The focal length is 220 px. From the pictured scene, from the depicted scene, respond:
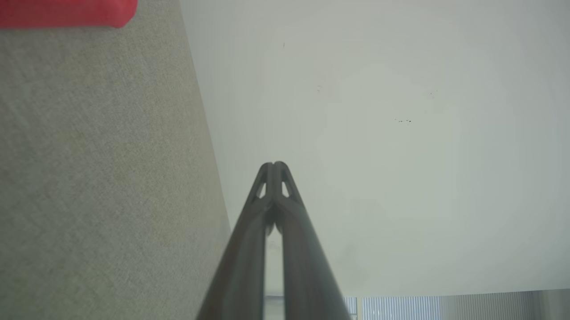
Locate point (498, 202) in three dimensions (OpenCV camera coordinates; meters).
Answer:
(0.805, 0.184, 0.778)

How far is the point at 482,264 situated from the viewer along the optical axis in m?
0.90

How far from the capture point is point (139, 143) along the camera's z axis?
0.20 m

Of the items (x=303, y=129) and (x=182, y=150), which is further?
(x=303, y=129)

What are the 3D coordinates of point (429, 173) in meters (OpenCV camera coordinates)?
(0.500, 0.067, 0.735)

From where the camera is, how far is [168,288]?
0.826 ft

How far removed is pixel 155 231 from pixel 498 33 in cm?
79.5

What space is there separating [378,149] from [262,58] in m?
0.43

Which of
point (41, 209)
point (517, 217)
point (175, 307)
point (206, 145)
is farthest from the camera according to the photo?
point (517, 217)

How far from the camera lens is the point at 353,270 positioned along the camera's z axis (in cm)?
98.4

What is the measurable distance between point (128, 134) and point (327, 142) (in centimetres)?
54.4

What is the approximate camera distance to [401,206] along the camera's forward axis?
82.0cm

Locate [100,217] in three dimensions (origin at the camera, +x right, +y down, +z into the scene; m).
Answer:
(-0.138, 0.048, 0.161)

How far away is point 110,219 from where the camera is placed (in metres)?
0.17

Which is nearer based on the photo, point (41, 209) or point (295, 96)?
point (41, 209)

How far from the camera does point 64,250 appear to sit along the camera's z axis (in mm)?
134

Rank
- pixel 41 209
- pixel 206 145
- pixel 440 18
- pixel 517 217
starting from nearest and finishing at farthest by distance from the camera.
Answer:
pixel 41 209, pixel 206 145, pixel 440 18, pixel 517 217

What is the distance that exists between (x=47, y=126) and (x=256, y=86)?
1.555ft

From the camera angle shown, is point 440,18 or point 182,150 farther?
point 440,18

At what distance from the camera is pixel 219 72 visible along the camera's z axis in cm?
54.3

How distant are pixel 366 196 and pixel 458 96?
0.42 metres

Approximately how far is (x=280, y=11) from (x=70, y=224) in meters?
0.51

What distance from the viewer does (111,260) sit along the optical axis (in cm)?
17.2
